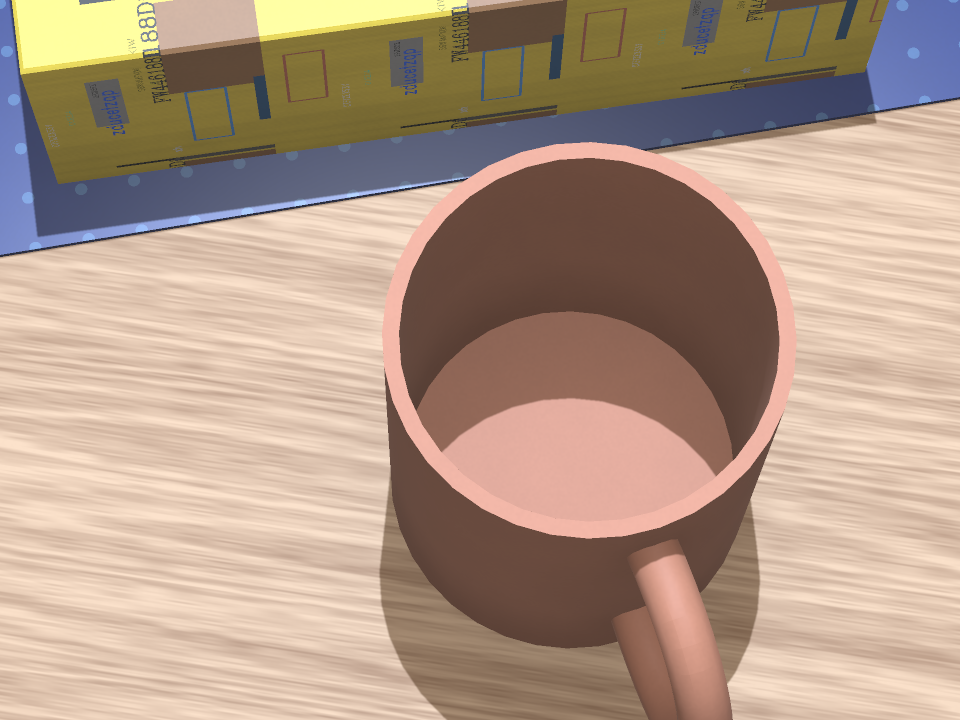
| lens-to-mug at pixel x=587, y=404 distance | 64 centimetres. |
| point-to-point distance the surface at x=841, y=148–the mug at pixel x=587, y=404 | 8 centimetres. |
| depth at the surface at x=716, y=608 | 63 centimetres. |
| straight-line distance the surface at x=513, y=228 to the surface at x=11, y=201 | 12 centimetres. |
